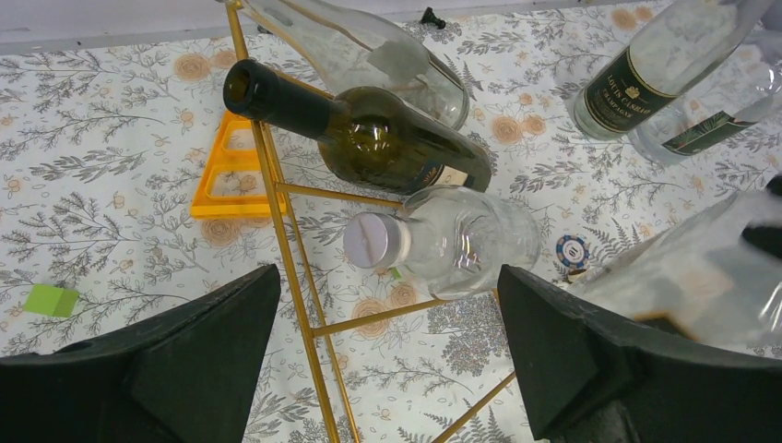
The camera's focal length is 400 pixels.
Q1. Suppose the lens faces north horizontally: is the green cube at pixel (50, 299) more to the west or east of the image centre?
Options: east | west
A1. west

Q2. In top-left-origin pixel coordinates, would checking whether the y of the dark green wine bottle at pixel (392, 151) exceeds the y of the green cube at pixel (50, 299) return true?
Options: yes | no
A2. no

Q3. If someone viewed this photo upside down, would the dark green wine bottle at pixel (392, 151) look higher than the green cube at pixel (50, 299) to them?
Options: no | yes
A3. no

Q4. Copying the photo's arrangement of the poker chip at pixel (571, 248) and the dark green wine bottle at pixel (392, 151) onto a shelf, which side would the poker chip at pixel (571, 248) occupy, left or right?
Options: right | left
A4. right

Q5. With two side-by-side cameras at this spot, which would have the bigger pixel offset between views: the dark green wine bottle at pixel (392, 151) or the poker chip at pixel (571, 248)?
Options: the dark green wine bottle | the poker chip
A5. the dark green wine bottle

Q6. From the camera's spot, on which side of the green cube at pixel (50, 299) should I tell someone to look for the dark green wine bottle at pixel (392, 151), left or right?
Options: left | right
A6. right

